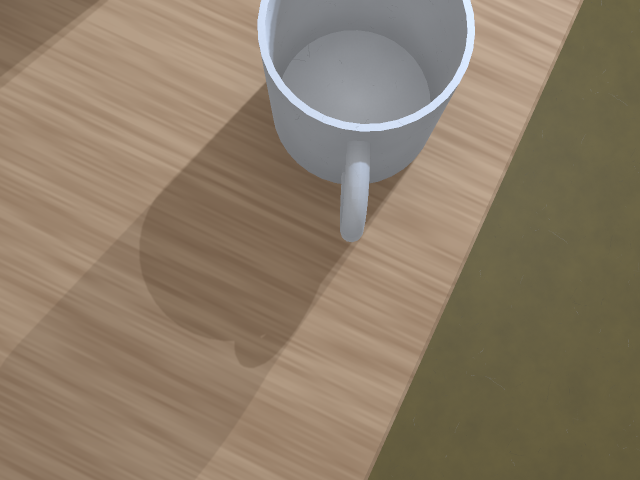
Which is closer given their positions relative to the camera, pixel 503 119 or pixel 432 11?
pixel 432 11

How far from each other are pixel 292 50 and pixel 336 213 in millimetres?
86

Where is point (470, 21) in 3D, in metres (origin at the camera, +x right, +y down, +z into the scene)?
(0.059, -0.086, 0.276)

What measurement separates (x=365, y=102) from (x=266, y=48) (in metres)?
0.10

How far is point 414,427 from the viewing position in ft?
4.06

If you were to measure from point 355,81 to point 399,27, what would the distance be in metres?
0.04

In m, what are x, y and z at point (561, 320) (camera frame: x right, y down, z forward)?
(0.437, 0.146, 1.267)

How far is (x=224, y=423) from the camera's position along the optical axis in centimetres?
34.5

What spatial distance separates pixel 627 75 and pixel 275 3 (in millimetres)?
1225

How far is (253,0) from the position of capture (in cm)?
37.6

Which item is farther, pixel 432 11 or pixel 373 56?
pixel 373 56

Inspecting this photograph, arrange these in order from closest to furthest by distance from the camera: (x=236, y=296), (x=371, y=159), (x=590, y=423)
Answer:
(x=371, y=159) → (x=236, y=296) → (x=590, y=423)

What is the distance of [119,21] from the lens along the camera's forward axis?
37.4 cm

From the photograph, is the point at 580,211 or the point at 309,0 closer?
the point at 309,0

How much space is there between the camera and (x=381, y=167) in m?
0.33

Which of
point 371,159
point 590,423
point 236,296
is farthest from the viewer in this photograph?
point 590,423

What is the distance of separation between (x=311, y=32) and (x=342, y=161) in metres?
0.08

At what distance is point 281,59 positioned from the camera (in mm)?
346

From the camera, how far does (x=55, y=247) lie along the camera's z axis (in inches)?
14.04

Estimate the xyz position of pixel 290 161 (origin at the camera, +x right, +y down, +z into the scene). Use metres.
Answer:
(-0.015, -0.041, 0.364)

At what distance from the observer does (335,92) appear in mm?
365

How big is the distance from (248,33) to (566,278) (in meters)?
1.04

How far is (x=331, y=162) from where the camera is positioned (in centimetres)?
32.4
